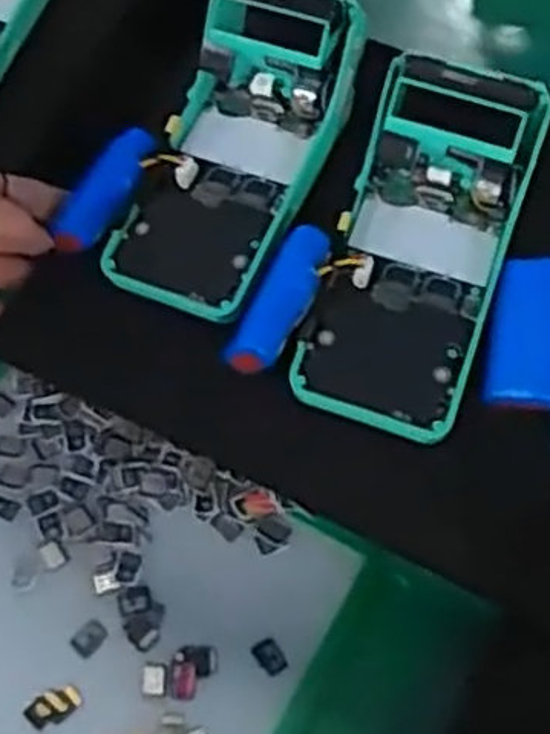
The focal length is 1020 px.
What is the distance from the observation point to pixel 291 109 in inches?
20.08

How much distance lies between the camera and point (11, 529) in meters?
0.479

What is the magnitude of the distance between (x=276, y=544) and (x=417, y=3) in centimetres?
45.3

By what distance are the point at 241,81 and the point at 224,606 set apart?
25.4cm

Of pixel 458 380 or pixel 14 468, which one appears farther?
pixel 14 468

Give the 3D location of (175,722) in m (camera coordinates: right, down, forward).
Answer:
(-0.042, 0.146, 0.444)

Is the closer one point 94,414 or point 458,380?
point 458,380

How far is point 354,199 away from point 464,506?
0.148m

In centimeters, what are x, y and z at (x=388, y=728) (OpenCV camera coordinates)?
(4.7, 14.9, 44.8)

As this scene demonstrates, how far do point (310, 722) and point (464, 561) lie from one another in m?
0.096

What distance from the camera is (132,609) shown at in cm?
46.5

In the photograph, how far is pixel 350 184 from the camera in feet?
1.556

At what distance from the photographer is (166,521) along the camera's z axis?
48.9cm

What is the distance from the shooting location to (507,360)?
1.480ft

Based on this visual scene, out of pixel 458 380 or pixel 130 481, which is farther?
pixel 130 481

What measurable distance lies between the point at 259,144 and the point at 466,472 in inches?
7.57

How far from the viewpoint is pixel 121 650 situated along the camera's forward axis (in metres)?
0.456

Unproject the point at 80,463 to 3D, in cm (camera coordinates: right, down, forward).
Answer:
(-9.4, 4.5, 49.9)

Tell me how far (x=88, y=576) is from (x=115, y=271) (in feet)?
0.455

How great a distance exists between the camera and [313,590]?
1.568 ft

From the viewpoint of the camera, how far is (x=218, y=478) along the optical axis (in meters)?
0.499
